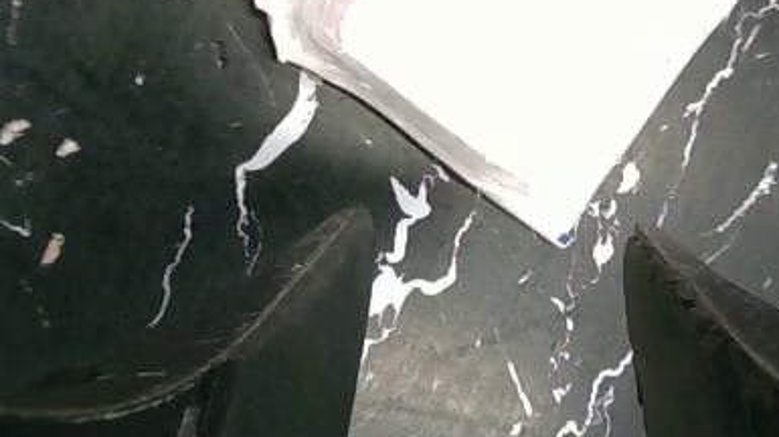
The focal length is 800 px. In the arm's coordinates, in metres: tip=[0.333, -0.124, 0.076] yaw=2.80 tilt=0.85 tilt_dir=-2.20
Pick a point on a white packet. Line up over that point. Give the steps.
White packet: at (498, 21)
Spot straight below the gripper: (424, 196)
Offset right in the picture ≈ 0.019 m
Offset up in the picture ≈ 0.046 m
Picture right, in the arm's axes = (cos(yaw), sin(yaw)) = (cos(2.80), sin(2.80)) = (-0.942, 0.335)
Picture up, in the arm's axes = (-sin(yaw), cos(yaw)) = (-0.335, -0.942)
Move = offset right · picture right + offset up · picture up = 0.019 · (-0.942, 0.335) + 0.046 · (-0.335, -0.942) = (-0.033, -0.037) m
New position = tip + move = (0.333, -0.124) + (-0.033, -0.037) = (0.300, -0.161) m
Length of the move = √((-0.033)² + (-0.037)²) = 0.050 m
Lined up before moving (within 0.02 m)? 0.050 ≥ 0.02, so no
